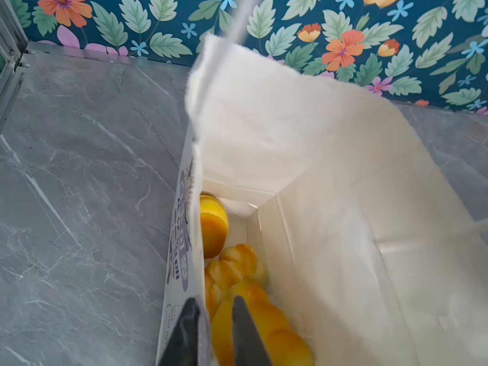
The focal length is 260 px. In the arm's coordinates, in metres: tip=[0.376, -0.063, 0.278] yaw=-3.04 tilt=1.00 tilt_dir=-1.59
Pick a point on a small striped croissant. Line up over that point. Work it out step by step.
Small striped croissant: pixel (237, 266)
Spot straight below the gripper: (175, 322)
Offset right in the picture ≈ 0.052 m
Offset up in the picture ≈ 0.044 m
Picture right, in the arm's axes = (cos(yaw), sin(yaw)) = (cos(-3.04), sin(-3.04)) = (-0.995, -0.101)
Picture up, in the arm's axes = (-sin(yaw), cos(yaw)) = (0.101, -0.995)
Move = offset right · picture right + offset up · picture up = 0.052 · (-0.995, -0.101) + 0.044 · (0.101, -0.995) = (-0.047, -0.049) m
Target = tip + move = (0.376, -0.063) + (-0.047, -0.049) = (0.329, -0.112) m
Length of the move = √((-0.047)² + (-0.049)²) = 0.068 m
Lined up to begin with (within 0.02 m)? 0.068 ≥ 0.02, so no
